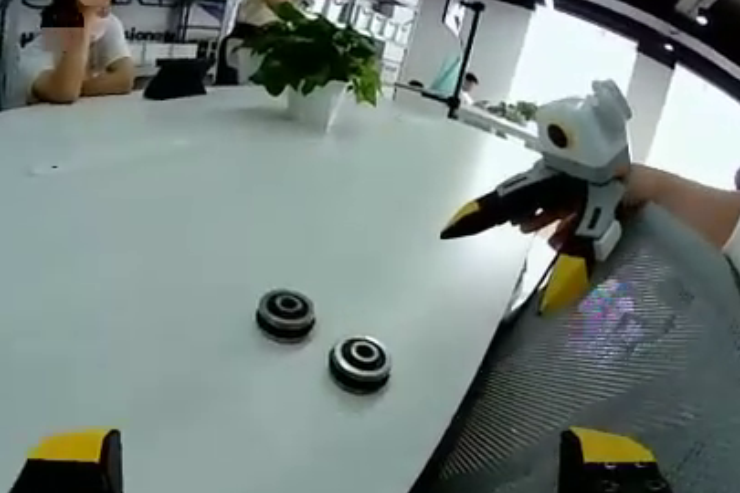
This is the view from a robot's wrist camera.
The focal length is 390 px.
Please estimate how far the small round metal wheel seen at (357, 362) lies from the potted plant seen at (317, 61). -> ~78.8 cm
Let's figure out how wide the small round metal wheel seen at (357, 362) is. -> ~4.2 cm
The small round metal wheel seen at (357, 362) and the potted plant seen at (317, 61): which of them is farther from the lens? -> The potted plant
